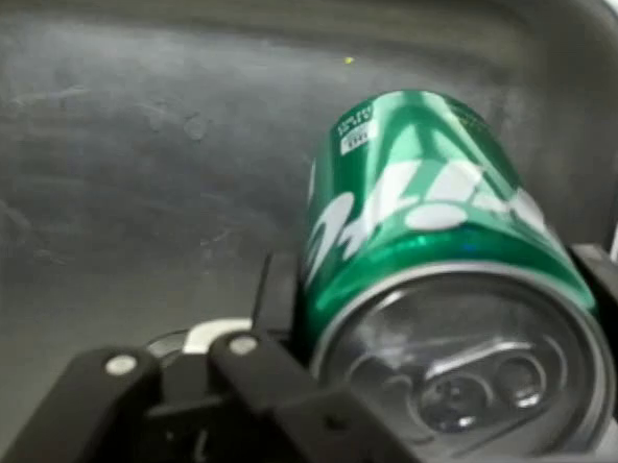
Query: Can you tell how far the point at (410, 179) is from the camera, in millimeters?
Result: 159
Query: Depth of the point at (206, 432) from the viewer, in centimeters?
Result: 11.8
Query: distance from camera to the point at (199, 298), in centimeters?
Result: 47.9
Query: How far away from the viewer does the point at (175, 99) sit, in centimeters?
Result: 44.0
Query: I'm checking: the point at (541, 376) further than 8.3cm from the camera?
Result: Yes
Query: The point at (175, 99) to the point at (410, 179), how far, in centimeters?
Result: 30.4
